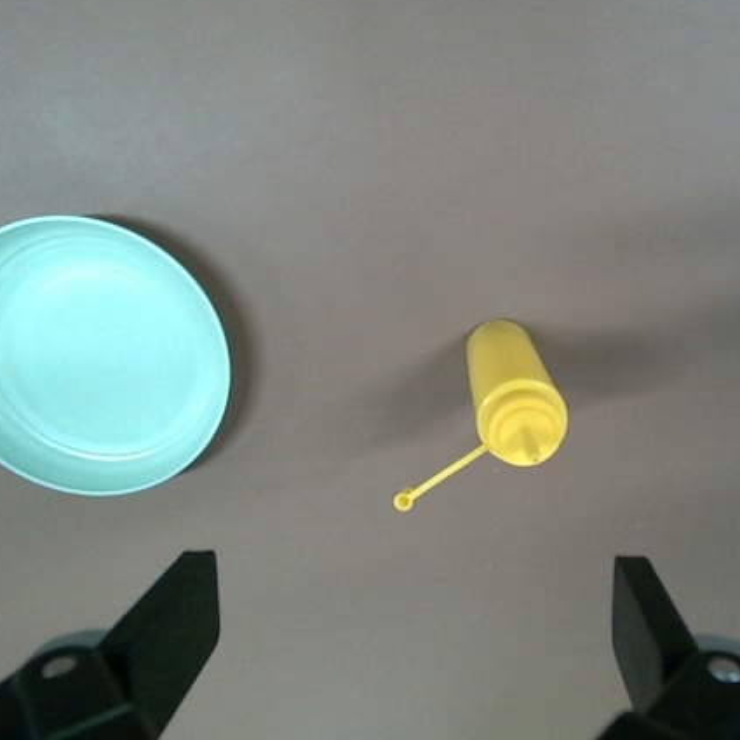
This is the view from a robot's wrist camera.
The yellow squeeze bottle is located 7.2 in from the end effector's fingertips.
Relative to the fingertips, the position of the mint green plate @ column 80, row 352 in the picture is higher.
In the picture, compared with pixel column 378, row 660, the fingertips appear higher.
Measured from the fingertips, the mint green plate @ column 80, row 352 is 16.0 in away.
